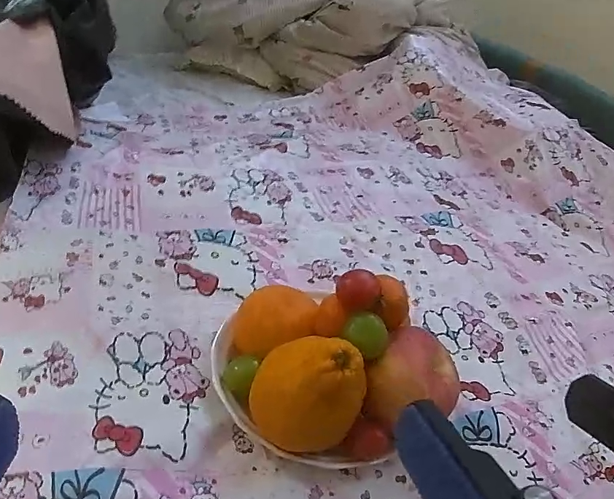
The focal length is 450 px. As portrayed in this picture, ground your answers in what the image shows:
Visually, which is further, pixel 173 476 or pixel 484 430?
pixel 484 430

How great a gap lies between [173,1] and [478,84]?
0.868 m

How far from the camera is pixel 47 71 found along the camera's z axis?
563mm

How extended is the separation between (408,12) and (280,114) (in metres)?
0.454

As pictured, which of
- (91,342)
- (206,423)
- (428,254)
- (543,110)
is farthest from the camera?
(543,110)

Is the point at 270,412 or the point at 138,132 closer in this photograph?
the point at 270,412

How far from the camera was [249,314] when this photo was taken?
0.363 meters

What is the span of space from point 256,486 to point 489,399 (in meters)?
0.241

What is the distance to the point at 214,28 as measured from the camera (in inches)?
43.85

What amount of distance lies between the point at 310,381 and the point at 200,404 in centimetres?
11.3

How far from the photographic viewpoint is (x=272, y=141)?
79.5 centimetres

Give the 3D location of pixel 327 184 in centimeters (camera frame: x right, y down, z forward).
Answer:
(3.3, -10.0, 69.0)

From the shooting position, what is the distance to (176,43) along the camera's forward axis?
1.476 meters

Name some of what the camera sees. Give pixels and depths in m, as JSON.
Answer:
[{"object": "pink patterned bed cover", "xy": [348, 182], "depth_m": 0.699}, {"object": "crumpled beige blanket", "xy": [297, 14], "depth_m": 1.058}, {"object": "white bowl", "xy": [227, 388], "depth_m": 0.338}, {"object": "red apple", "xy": [412, 377], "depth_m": 0.300}]

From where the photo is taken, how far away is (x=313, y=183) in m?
0.687

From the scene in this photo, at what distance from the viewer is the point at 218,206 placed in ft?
1.957

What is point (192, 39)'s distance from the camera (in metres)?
1.175

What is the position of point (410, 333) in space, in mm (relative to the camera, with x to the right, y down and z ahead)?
(80, 61, 332)
